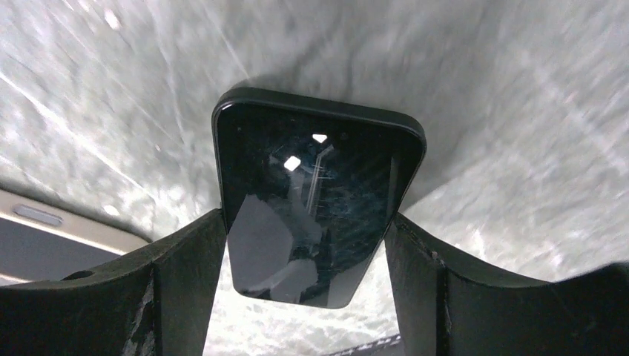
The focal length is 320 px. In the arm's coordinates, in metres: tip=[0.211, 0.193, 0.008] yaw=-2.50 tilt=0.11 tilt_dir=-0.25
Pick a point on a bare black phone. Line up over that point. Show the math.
Bare black phone: at (320, 157)
Where the gripper would land: (307, 216)
Error right in the image ≈ 0.006 m
Error up in the image ≈ 0.042 m
Image right, in the arm's axes = (cos(yaw), sin(yaw)) = (cos(-2.50), sin(-2.50)) = (-0.801, -0.598)
Image up, in the arm's axes = (-sin(yaw), cos(yaw)) = (0.598, -0.801)
Move = error right · image right + error up · image up = 0.006 · (-0.801, -0.598) + 0.042 · (0.598, -0.801) = (0.020, -0.037) m
Target = tip + move = (0.211, 0.193) + (0.020, -0.037) = (0.231, 0.156) m
Length of the move = √(0.020² + (-0.037)²) = 0.042 m
Lined up already (within 0.02 m)? 0.042 ≥ 0.02, so no
